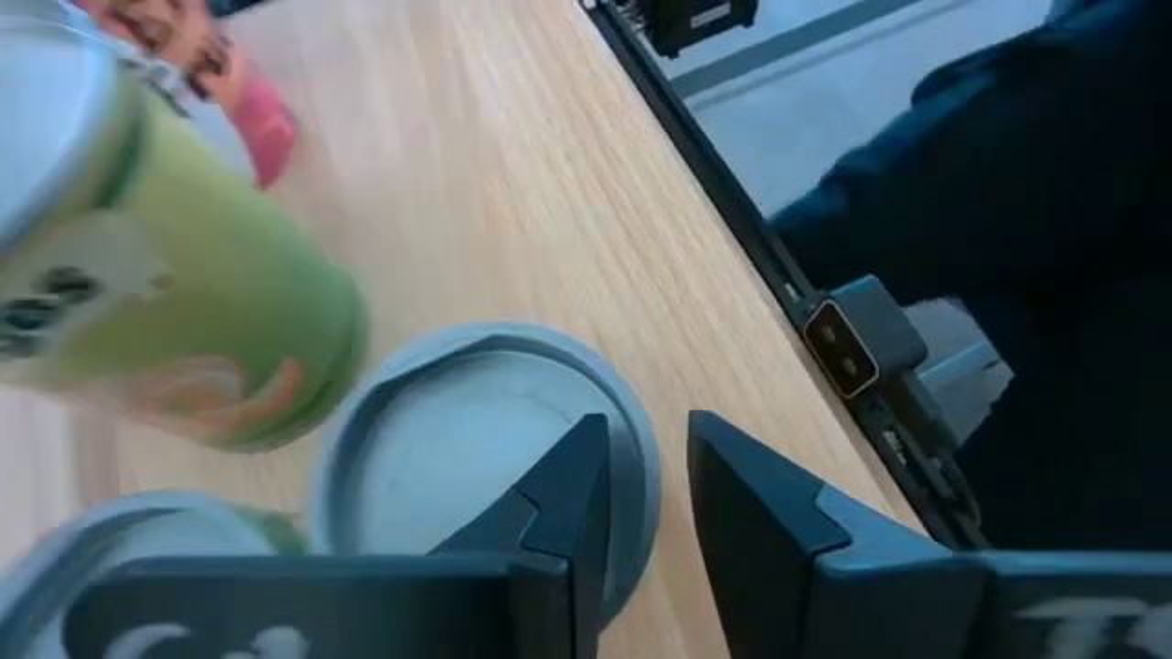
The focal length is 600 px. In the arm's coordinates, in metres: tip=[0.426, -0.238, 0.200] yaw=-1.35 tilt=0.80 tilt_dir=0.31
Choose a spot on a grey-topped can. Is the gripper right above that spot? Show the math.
Grey-topped can: at (458, 436)
Going straight down, the gripper lands at: (649, 494)
Offset right in the image ≈ -0.037 m
Offset up in the image ≈ 0.003 m
Image right, in the arm's axes = (cos(yaw), sin(yaw)) = (cos(-1.35), sin(-1.35)) = (0.219, -0.976)
Image up, in the arm's axes = (-sin(yaw), cos(yaw)) = (0.976, 0.219)
Move = offset right × image right + offset up × image up = -0.037 × (0.219, -0.976) + 0.003 × (0.976, 0.219) = (-0.005, 0.037) m
Goal = tip + move = (0.426, -0.238) + (-0.005, 0.037) = (0.421, -0.201) m
Distance to move = √((-0.005)² + 0.037²) = 0.037 m
Lined up (within 0.02 m)? 0.037 ≥ 0.02, so no
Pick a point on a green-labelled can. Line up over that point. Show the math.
Green-labelled can: at (174, 301)
Going straight down, the gripper lands at: (649, 494)
Offset right in the image ≈ -0.090 m
Offset up in the image ≈ 0.025 m
Image right, in the arm's axes = (cos(yaw), sin(yaw)) = (cos(-1.35), sin(-1.35)) = (0.219, -0.976)
Image up, in the arm's axes = (-sin(yaw), cos(yaw)) = (0.976, 0.219)
Move = offset right × image right + offset up × image up = -0.090 × (0.219, -0.976) + 0.025 × (0.976, 0.219) = (0.005, 0.093) m
Goal = tip + move = (0.426, -0.238) + (0.005, 0.093) = (0.431, -0.145) m
Distance to move = √(0.005² + 0.093²) = 0.093 m
Lined up before the move (within 0.02 m)? 0.093 ≥ 0.02, so no
